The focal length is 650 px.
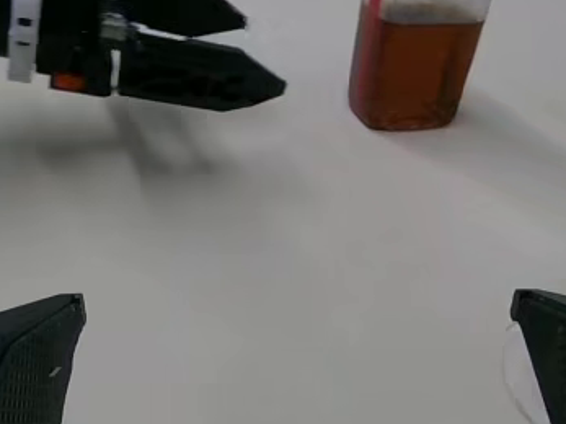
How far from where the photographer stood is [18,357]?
73 millimetres

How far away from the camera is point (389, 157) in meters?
0.323

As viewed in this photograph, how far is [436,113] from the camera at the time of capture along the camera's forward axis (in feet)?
1.123

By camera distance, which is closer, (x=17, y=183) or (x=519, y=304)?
(x=519, y=304)

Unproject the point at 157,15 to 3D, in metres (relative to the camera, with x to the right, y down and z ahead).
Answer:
(-0.060, -0.093, 0.307)

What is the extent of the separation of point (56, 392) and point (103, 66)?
207 mm

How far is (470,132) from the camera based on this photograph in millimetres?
347

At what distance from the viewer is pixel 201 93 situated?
284 mm

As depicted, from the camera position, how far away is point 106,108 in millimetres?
336

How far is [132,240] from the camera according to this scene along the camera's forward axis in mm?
256

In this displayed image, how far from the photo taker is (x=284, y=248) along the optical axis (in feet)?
0.852

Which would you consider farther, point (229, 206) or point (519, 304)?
point (229, 206)

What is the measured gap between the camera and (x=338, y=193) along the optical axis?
29.4 centimetres

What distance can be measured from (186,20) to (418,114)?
0.126 meters

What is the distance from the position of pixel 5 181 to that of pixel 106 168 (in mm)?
45

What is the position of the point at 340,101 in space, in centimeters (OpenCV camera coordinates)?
(3.1, -6.0, 36.3)

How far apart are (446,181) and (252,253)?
0.108 metres

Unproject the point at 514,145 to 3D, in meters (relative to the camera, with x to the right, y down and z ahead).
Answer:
(0.117, -0.033, 0.339)

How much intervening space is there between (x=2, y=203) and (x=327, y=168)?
5.81 inches

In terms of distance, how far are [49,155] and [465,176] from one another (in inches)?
7.78
